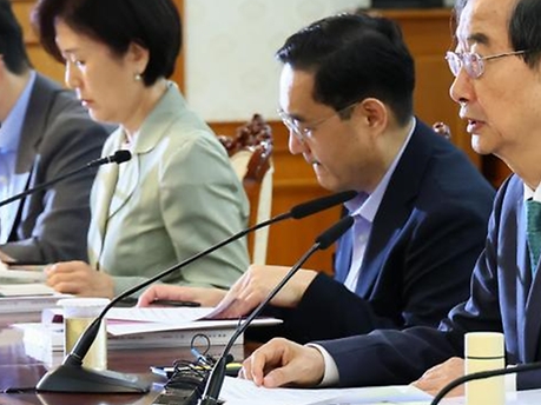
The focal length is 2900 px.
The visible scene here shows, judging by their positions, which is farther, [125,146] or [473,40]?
[125,146]

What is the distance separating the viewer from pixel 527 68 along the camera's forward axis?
3.64 metres

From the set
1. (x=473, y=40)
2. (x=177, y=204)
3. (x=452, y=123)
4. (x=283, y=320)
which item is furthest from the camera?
(x=452, y=123)

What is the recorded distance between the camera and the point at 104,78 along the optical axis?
5520 millimetres

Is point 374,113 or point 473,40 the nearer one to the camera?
point 473,40

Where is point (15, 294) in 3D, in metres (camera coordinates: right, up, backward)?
(-0.42, -0.15, -4.83)

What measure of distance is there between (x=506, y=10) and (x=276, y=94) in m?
7.26

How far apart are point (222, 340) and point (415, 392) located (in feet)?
2.75

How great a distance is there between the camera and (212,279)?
5168 mm

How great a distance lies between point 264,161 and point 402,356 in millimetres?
2320

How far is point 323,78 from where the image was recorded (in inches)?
186

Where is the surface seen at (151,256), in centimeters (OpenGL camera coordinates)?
(-22, -10, -541)

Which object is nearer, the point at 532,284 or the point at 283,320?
the point at 532,284

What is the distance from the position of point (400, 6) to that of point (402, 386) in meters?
7.21

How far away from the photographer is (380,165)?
4.69m

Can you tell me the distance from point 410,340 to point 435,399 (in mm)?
1392

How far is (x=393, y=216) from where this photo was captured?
4594 millimetres

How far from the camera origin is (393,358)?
3.81 m

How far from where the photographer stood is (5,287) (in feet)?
16.3

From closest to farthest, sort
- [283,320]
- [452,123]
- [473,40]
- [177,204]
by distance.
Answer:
[473,40]
[283,320]
[177,204]
[452,123]

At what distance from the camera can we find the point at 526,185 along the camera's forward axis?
3.76 metres

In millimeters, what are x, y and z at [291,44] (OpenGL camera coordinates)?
(35, 263, -4809)

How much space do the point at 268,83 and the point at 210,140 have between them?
5.53 metres
